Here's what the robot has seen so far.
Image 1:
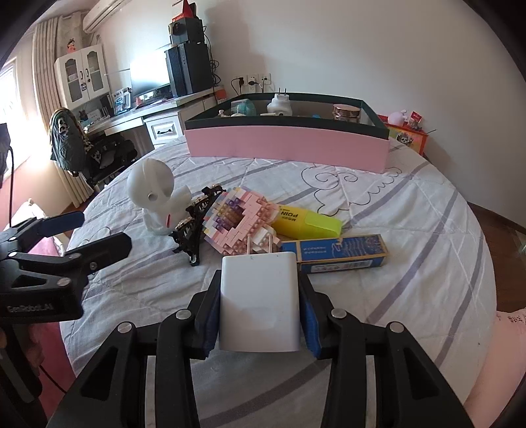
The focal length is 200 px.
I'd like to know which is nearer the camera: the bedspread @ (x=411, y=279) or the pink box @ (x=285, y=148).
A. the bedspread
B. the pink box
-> A.
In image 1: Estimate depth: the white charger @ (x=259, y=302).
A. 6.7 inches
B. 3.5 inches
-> B.
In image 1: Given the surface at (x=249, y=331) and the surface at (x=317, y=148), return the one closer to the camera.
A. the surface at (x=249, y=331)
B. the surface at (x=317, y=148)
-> A.
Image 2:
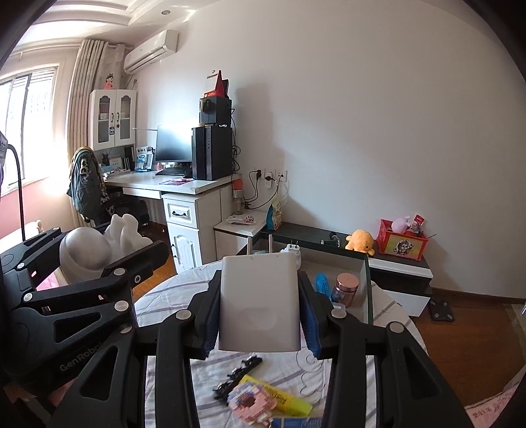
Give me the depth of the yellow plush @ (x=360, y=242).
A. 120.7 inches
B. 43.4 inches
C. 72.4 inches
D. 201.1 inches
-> B.
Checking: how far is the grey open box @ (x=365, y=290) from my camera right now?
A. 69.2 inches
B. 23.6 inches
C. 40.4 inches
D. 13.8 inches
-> D.
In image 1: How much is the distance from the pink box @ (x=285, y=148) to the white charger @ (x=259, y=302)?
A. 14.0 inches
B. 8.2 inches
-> B.
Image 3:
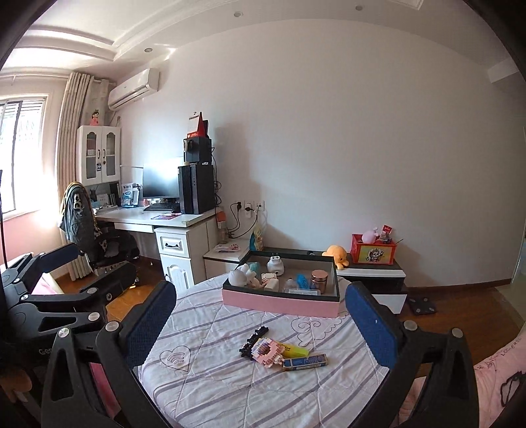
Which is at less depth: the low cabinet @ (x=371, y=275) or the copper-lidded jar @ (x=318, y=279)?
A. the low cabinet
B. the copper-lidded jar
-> B.
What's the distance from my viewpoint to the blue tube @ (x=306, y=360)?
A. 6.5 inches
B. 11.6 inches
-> B.
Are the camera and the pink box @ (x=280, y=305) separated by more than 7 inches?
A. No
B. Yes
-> B.
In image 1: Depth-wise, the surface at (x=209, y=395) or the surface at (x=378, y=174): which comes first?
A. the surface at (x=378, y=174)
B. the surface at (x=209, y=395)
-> B.
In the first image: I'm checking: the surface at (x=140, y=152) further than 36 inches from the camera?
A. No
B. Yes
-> B.
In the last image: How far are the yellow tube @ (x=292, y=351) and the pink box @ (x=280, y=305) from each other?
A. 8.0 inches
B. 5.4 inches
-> B.
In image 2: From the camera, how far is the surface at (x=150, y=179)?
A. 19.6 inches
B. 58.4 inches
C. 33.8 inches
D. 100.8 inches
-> B.
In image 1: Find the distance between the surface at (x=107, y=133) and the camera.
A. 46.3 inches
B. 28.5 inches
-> A.
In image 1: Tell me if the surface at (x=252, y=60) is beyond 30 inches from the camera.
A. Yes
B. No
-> A.
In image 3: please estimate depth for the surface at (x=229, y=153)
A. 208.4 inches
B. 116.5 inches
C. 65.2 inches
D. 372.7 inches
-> C.
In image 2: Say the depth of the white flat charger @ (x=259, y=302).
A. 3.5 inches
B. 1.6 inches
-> A.
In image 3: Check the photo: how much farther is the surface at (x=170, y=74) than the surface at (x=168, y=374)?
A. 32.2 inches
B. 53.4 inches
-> B.
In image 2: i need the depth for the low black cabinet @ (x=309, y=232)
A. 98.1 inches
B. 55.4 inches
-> B.
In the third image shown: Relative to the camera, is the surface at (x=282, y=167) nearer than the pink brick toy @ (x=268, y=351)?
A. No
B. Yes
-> A.
